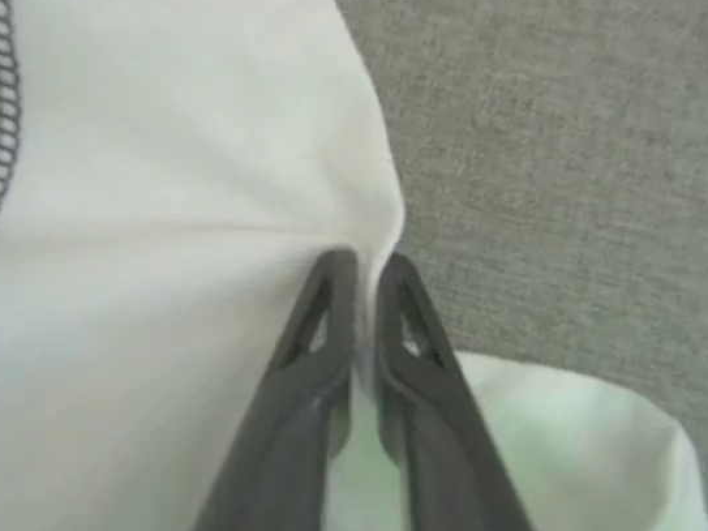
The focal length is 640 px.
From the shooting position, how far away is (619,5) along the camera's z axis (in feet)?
0.323

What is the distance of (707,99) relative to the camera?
9.9 centimetres

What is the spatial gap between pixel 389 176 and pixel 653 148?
1.60 inches

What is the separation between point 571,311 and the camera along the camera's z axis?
0.099 metres

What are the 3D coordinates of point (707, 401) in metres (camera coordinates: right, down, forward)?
(0.052, 0.020, 0.098)

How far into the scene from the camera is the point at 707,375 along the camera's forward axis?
0.323 ft

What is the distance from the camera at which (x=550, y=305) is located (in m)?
0.099

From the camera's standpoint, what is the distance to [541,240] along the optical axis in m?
0.099

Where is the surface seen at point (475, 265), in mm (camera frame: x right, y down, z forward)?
(19, 0, 100)

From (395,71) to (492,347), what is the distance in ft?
0.150

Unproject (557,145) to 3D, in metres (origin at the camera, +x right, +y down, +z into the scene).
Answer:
(0.032, -0.019, 0.099)

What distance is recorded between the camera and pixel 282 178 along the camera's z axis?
10.5cm

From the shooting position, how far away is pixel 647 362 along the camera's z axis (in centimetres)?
9.9

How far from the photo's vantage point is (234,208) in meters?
0.105
